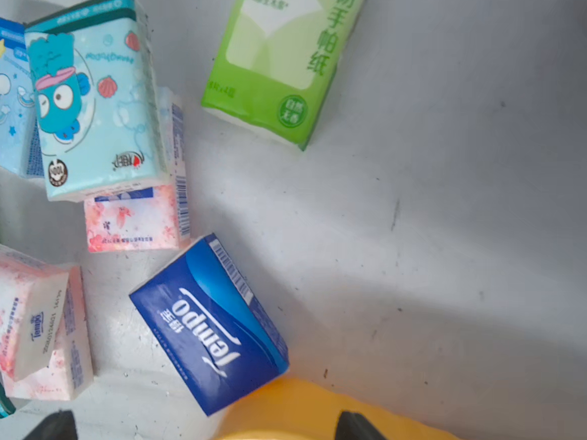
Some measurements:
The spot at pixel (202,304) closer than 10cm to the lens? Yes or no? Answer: no
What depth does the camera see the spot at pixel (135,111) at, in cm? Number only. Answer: 12.9
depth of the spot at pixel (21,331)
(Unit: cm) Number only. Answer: 13.4
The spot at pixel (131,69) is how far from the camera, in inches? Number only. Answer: 5.1
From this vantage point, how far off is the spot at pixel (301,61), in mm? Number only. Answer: 150
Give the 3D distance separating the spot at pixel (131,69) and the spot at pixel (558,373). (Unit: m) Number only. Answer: 0.225
